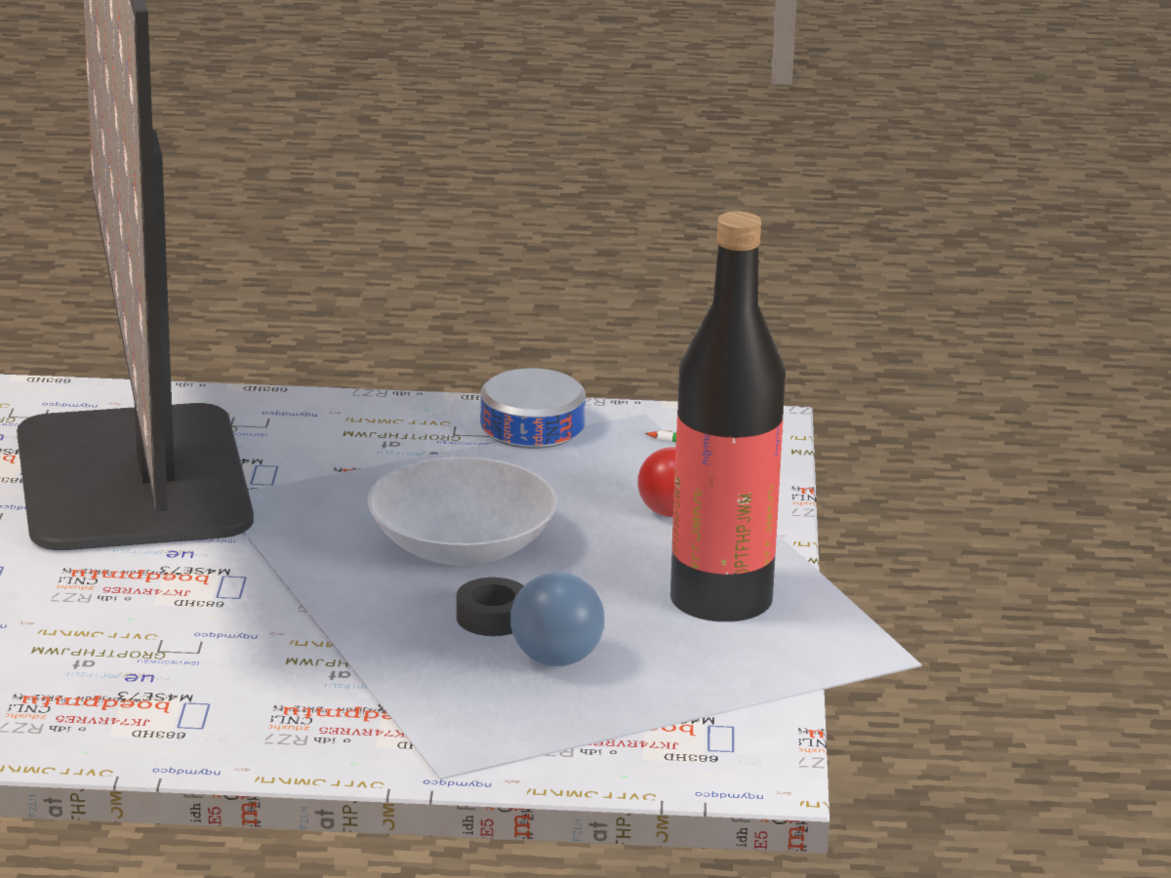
the bottle at pixel (728,444) depth: 7.5 feet
the ball at pixel (557,618) depth: 7.4 feet
the bowl at pixel (462,508) depth: 8.1 feet
the monitor at pixel (103,447) depth: 8.4 feet
the point at (440,502) depth: 8.1 feet
the point at (36,526) depth: 8.0 feet
distance between the point at (714,485) and the ball at pixel (557,618): 0.5 feet
